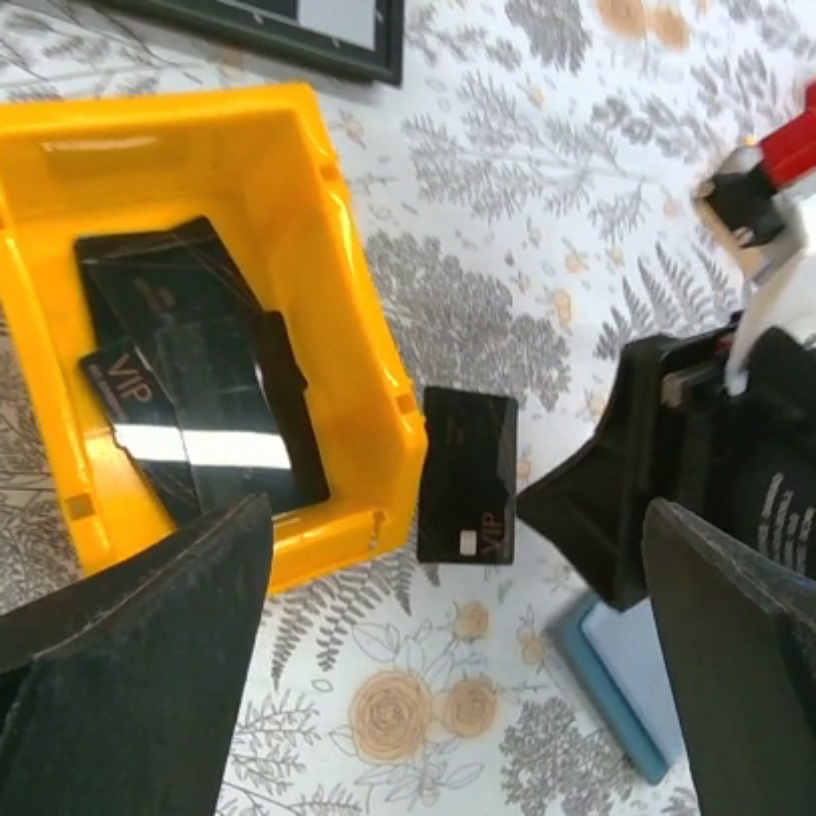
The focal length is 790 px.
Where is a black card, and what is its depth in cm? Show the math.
Position in the image: (469, 475)
Edges: (465, 561), (470, 392)
Size in pixels = √((470 - 465)² + (561 - 392)²) = 169 px
True size ≈ 8.3 cm
Depth = focal length · true size / size in pixels = 790 · 8.3 / 169 = 38.8 cm
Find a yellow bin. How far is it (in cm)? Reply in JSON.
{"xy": [53, 173], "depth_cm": 26.8}
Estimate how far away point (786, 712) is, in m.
0.08
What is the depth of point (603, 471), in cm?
29.4
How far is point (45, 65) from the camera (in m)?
0.32
